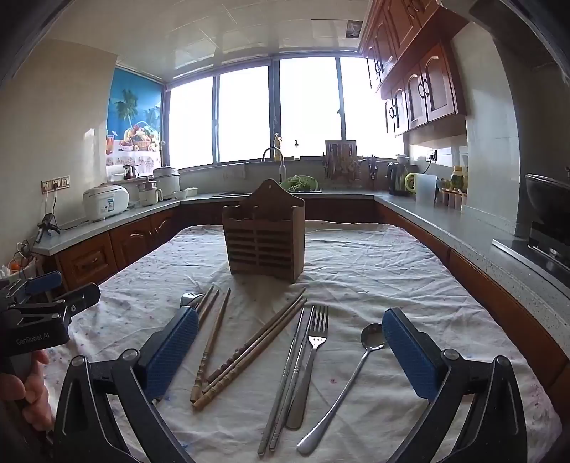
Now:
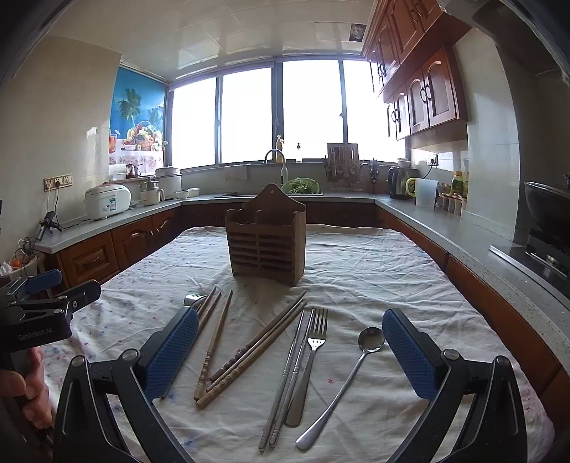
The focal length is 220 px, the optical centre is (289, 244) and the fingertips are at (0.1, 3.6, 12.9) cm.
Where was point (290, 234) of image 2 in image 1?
[289, 229]
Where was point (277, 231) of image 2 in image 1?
[275, 227]
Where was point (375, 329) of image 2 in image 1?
[378, 326]
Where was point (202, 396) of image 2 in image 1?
[198, 398]
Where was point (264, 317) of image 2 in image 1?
[263, 315]
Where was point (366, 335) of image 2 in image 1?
[369, 332]
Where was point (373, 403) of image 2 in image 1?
[378, 403]
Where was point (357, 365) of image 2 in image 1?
[360, 364]
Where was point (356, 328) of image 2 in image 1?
[358, 325]
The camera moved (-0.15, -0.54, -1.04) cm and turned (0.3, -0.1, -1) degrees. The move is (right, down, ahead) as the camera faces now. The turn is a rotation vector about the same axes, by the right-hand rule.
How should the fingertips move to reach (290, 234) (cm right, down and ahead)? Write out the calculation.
Match in image 1: (289, 229)
Lens distortion: small
Without the rotation = (289, 229) rotated by (-0.3, 0.1, 1) degrees = (290, 230)
Shift in y = 230 - 234 = -4 px, too small to triangulate
Depth by eye ≈ 38.4 cm
Right of the camera = (x - centre x) · depth / focal length = (290 - 289) · 38.4 / 220 = 0.2 cm
Down from the camera = (y - centre y) · depth / focal length = (234 - 244) · 38.4 / 220 = -1.7 cm
From the fingertips = (right, down, depth) - fingertips = (0.2, -1.7, 38.4) - (0.1, 3.6, 12.9) = (0.1, -5.3, 25.5) cm
Between the fingers? no
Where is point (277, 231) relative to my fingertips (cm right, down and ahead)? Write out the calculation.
Match in image 1: (275, 227)
Lens distortion: small
Without the rotation = (275, 227) rotated by (-0.3, 0.1, 1) degrees = (276, 228)
Shift in y = 228 - 231 = -3 px, too small to triangulate
Depth by eye ≈ 39.1 cm
Right of the camera = (x - centre x) · depth / focal length = (277 - 289) · 39.1 / 220 = -2.1 cm
Down from the camera = (y - centre y) · depth / focal length = (231 - 244) · 39.1 / 220 = -2.3 cm
From the fingertips = (right, down, depth) - fingertips = (-2.1, -2.3, 39.1) - (0.1, 3.6, 12.9) = (-2.2, -5.9, 26.2) cm
Between the fingers? no
